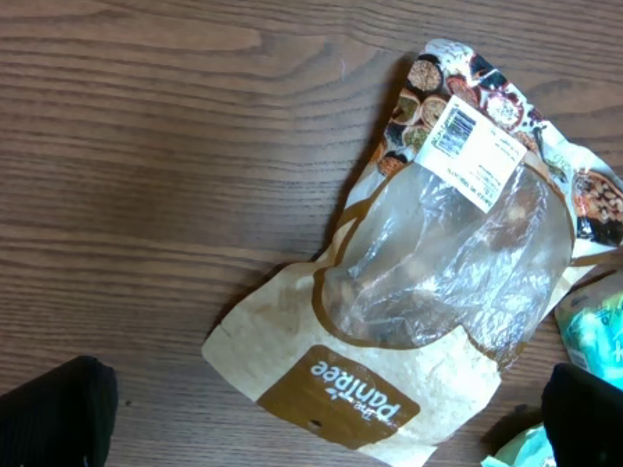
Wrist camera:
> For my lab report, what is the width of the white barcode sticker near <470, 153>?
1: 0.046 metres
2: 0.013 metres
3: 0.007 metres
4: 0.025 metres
1
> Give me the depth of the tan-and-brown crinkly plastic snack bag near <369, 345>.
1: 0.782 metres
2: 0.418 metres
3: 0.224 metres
3
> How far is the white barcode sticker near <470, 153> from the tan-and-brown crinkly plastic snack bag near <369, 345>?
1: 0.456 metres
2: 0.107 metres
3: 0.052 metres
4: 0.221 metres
2
